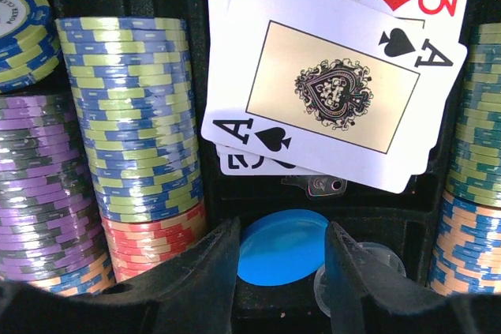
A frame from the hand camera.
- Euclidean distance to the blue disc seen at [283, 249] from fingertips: 1.2 cm
